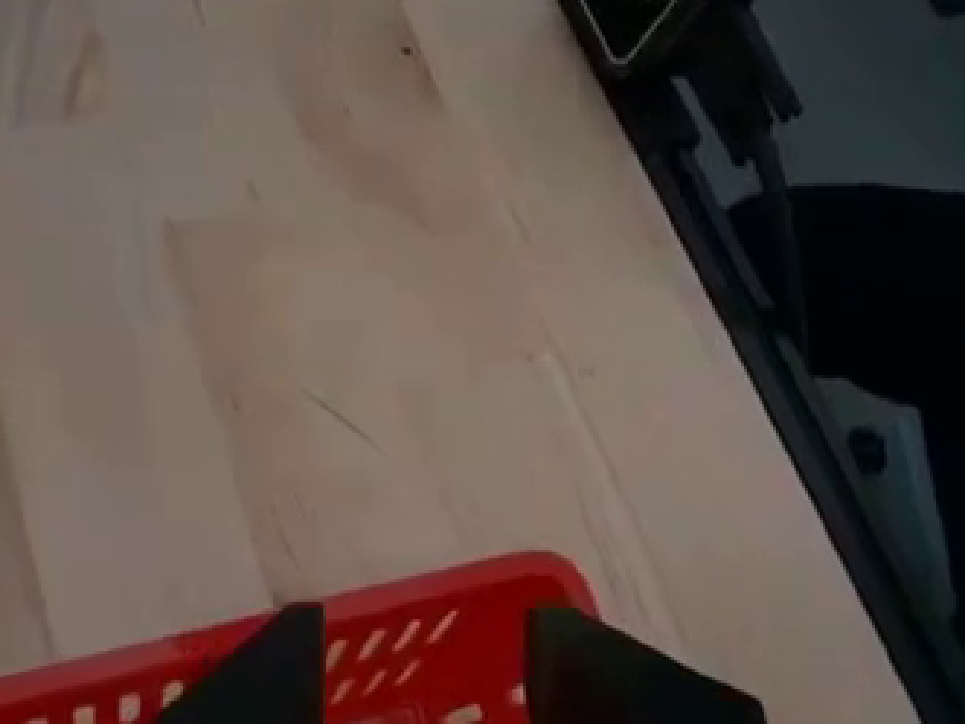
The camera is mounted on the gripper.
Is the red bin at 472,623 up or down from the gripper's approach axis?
To aim directly at the red bin at 472,623, the end effector must shift, in its own frame, down.
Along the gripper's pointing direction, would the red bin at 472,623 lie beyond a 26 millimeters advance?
Yes
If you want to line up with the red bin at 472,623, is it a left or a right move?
Relative to the end effector, the red bin at 472,623 falls on the right.
